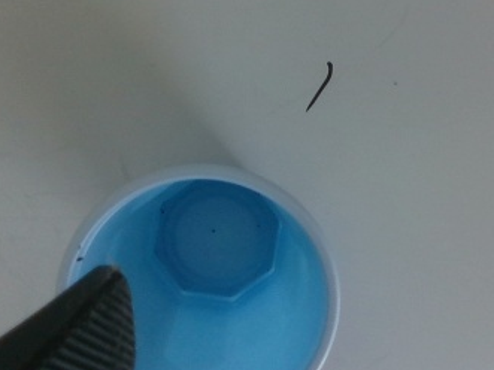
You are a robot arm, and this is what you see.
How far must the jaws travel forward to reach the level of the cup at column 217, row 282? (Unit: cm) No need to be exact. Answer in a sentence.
The approach depth from the fingertips to the cup at column 217, row 282 is about 11 cm.

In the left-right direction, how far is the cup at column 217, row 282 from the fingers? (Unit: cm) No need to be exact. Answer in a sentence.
The lateral offset of the cup at column 217, row 282 from the gripper fingertips is 4 cm to the left.

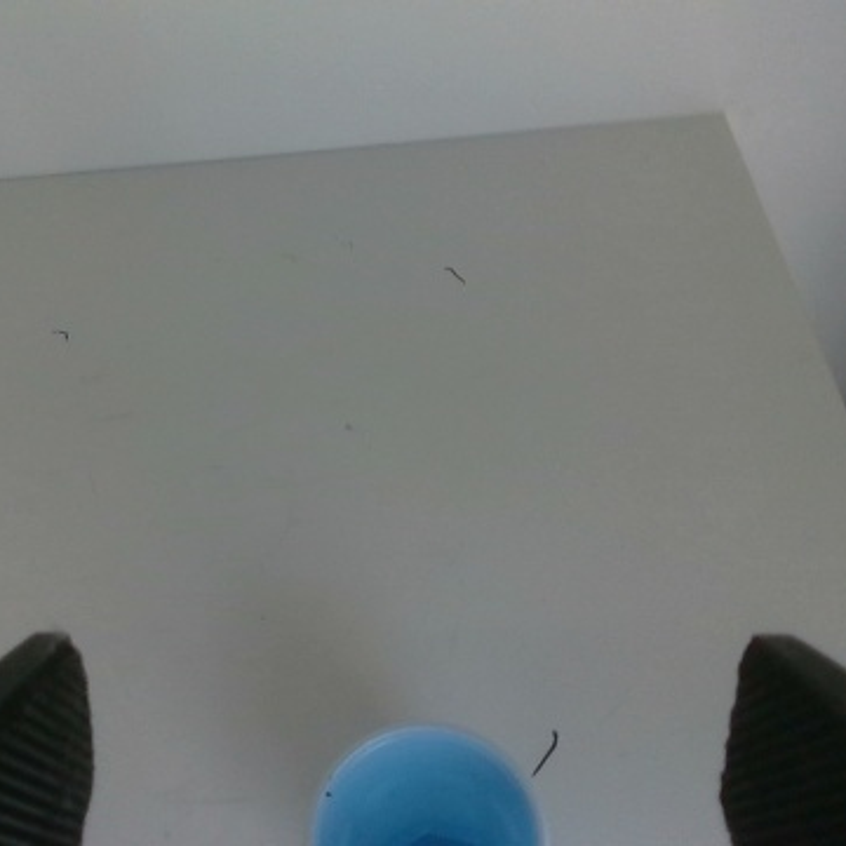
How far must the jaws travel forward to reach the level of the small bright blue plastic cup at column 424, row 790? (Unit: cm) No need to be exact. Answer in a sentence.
The approach depth from the fingertips to the small bright blue plastic cup at column 424, row 790 is about 20 cm.

